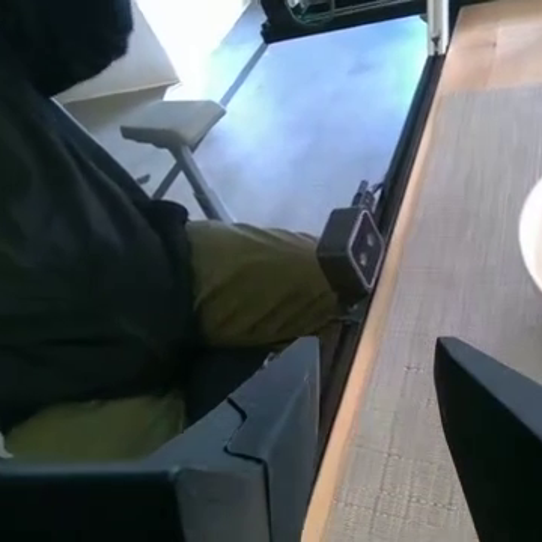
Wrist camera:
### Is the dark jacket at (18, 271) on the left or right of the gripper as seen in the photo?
left

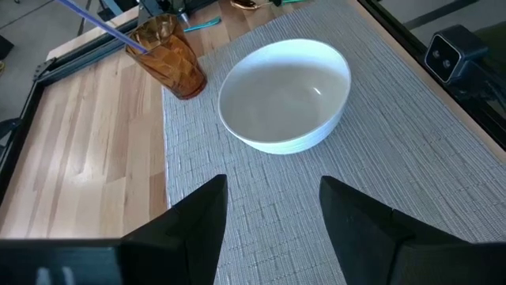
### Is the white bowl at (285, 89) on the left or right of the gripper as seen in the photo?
right

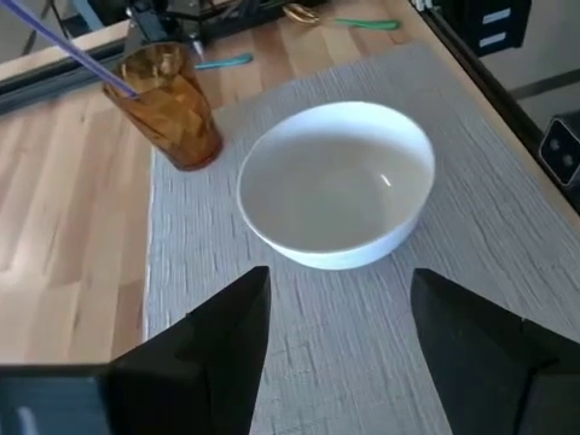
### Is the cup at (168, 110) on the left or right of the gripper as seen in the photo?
left

